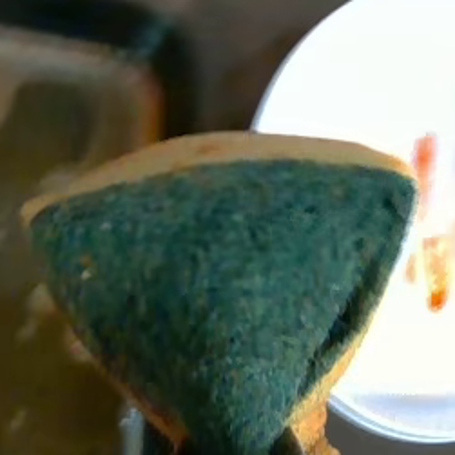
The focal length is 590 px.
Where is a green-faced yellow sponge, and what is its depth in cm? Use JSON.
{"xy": [220, 243], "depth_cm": 8.1}
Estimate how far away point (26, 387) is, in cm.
19.9
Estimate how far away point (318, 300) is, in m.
0.08
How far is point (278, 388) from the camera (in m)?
0.08
